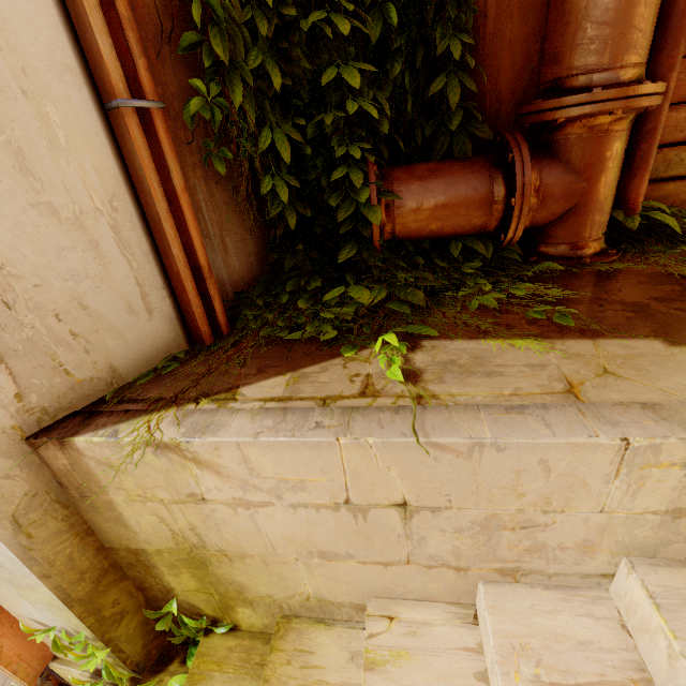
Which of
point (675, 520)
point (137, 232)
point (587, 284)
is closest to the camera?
point (675, 520)

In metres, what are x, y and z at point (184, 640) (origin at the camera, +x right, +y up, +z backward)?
(-0.96, -1.81, -2.08)

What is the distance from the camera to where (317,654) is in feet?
5.22

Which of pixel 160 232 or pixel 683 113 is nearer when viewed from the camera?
pixel 160 232

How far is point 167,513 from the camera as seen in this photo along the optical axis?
1.44 m

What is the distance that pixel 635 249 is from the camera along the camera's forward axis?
90.7 inches

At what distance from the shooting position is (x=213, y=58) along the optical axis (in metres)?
1.62

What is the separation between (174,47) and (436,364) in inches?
75.4

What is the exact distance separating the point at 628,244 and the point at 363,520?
94.1 inches

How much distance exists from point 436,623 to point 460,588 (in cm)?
17

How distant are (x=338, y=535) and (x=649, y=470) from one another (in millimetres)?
1058

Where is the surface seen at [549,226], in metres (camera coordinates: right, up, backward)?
(1.36, 0.77, -2.26)

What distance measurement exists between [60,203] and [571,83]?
8.41 feet

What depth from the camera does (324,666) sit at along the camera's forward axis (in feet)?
5.09

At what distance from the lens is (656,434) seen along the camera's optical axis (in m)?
0.97

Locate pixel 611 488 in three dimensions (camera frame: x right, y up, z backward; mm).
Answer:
(831, -449, -1062)

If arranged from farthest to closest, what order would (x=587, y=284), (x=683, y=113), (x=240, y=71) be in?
1. (x=683, y=113)
2. (x=587, y=284)
3. (x=240, y=71)

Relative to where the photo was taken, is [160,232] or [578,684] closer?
[578,684]

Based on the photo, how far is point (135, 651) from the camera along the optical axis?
1.87 metres

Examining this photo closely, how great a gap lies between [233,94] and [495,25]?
70.7 inches

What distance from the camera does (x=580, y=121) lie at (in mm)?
1927

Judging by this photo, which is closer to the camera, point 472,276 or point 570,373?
point 570,373

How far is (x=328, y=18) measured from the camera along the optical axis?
1811 millimetres
